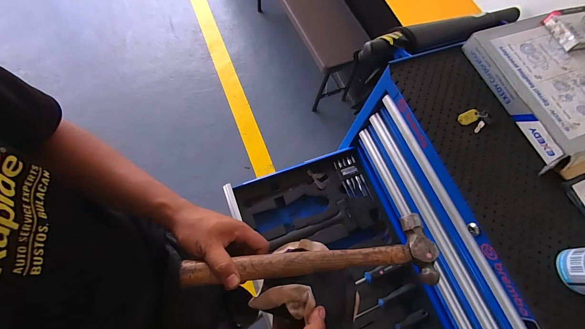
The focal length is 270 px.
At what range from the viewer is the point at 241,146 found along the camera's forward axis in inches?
58.54

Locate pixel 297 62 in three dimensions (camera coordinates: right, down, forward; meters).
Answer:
(0.032, -0.645, 1.704)

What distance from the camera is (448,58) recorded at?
54.9 cm

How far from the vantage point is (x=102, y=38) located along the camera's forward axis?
1.651 m

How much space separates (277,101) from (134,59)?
2.944 ft

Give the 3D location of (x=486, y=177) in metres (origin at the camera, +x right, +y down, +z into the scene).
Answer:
(0.331, 0.022, 0.461)

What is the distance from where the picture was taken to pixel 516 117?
0.497 metres

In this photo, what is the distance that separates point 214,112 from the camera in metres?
1.542

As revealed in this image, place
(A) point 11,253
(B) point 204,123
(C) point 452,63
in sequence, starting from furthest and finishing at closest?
(B) point 204,123 > (C) point 452,63 > (A) point 11,253

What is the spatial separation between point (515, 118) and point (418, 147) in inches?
6.90

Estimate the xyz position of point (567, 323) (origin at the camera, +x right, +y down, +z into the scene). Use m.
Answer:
(0.389, 0.226, 0.382)

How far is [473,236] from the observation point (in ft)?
1.492

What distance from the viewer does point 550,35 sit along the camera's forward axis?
0.544 m

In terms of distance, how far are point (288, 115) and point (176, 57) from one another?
0.768 metres

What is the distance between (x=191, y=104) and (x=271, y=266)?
1.420 metres

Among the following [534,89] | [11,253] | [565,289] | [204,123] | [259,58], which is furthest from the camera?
[259,58]

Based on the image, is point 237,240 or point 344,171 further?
point 344,171

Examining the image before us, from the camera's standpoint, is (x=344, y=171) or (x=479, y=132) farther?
(x=344, y=171)

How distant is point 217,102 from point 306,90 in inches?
21.26

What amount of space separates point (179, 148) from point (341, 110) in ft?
3.108

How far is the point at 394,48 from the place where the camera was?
585 mm

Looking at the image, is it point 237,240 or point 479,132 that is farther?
point 479,132

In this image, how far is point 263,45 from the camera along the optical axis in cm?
172.3
